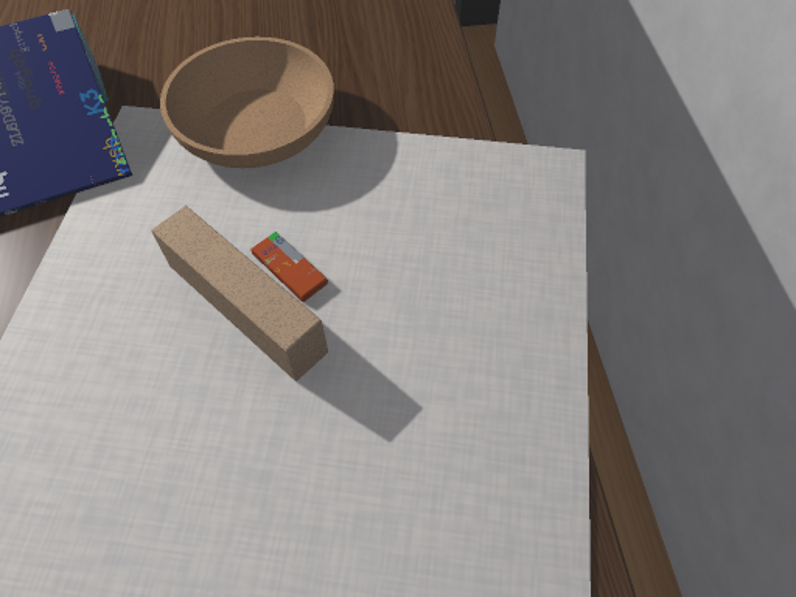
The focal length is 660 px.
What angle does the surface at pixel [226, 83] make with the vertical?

About 51 degrees.

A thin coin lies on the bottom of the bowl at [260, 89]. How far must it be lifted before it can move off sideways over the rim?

About 3 centimeters.

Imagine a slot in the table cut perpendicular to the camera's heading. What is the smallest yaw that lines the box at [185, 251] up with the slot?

About 43 degrees.

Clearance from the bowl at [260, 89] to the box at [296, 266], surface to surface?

About 5 centimeters.

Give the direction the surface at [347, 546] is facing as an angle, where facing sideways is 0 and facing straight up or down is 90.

About 90 degrees.

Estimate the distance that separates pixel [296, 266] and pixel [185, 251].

About 7 centimeters.

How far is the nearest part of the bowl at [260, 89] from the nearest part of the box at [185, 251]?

About 5 centimeters.

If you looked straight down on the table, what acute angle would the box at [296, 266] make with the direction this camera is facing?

About 43 degrees.

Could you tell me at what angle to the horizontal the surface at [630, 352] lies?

About 90 degrees.

